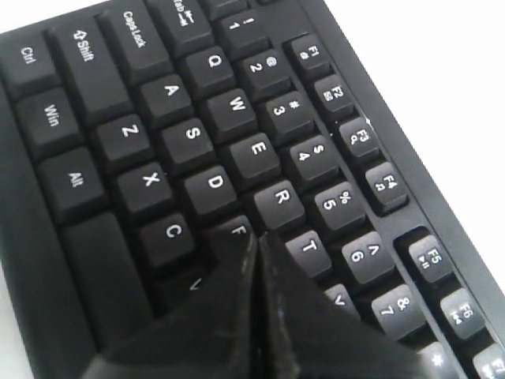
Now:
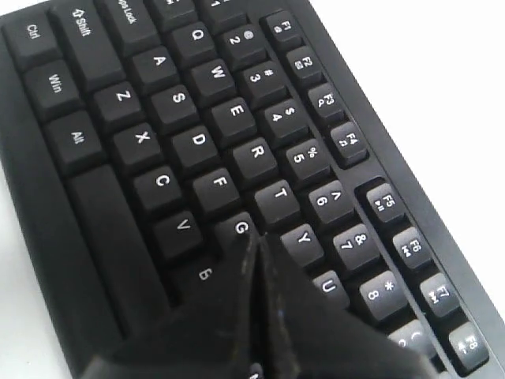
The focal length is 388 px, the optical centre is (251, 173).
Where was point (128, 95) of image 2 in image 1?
[135, 130]
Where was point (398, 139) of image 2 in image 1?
[434, 177]
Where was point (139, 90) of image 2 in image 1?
[148, 124]
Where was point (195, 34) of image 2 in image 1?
[211, 60]
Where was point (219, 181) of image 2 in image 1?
[239, 232]
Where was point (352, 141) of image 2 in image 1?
[390, 185]
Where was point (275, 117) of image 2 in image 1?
[302, 156]
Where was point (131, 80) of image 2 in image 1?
[139, 113]
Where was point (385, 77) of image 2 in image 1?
[419, 107]
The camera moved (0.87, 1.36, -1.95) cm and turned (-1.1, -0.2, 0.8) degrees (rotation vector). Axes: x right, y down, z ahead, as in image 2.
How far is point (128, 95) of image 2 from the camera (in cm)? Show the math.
In image 1: (135, 130)
Lens distortion: small
Without the rotation = (135, 130) rotated by (1.1, 0.2, -0.8) degrees = (136, 124)
Shift in y = 124 - 95 = 29 px
Pixels from centre = 124 - 173 = -49 px
Depth = (focal length · move down - pixels from centre · move ahead) / shift = (388 · 1.36 - (-49) · (-1.95)) / 29 = (527.68 - 95.55) / 29 = 432.13 / 29 = 14.9 cm
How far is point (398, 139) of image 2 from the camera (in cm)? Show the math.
In image 1: (434, 177)
Lens distortion: small
Without the rotation = (434, 177) rotated by (1.1, 0.2, -0.8) degrees = (436, 167)
Shift in x = 436 - 398 = 38 px
Pixels from centre = 436 - 251 = 185 px
Depth = (focal length · move right - pixels from centre · move ahead) / shift = (388 · 0.87 - 185 · (-1.95)) / 38 = (337.56 - (-360.75)) / 38 = 698.31 / 38 = 18.4 cm
